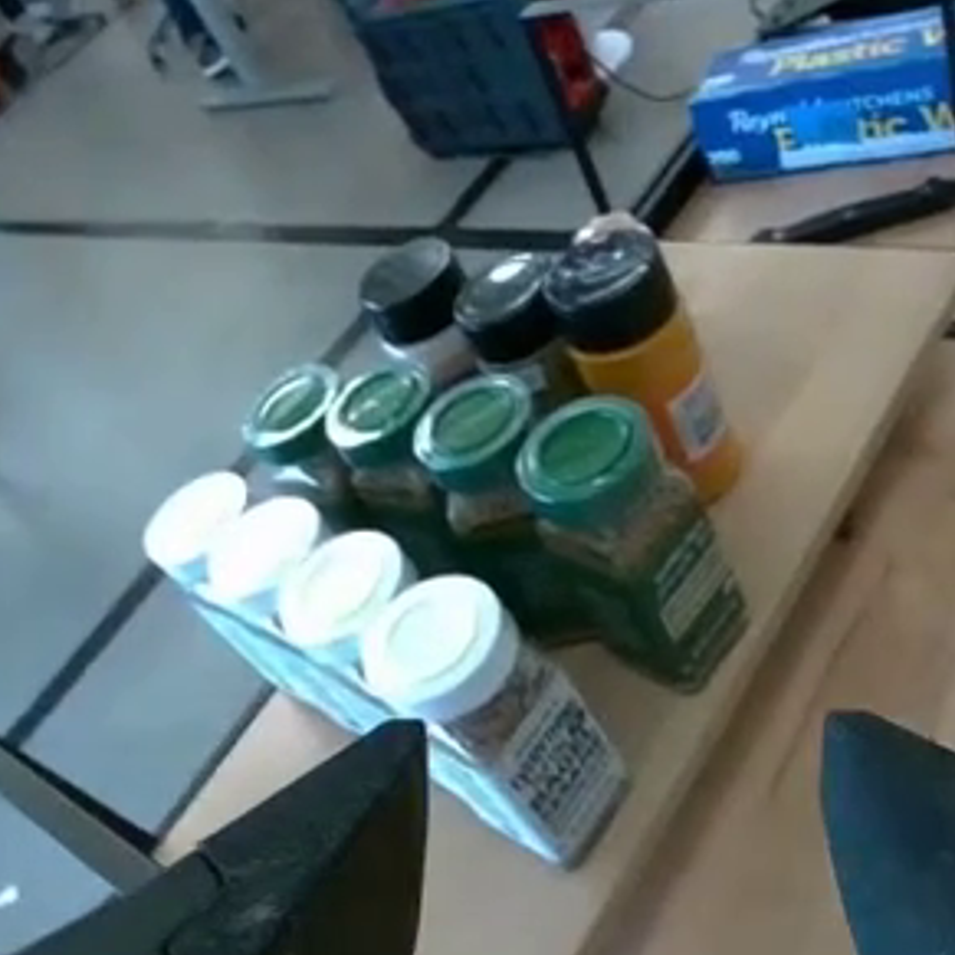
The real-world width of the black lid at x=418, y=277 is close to 41 millimeters.
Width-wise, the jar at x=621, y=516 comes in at 49 millimeters.
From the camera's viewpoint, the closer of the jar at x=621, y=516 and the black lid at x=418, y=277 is the jar.
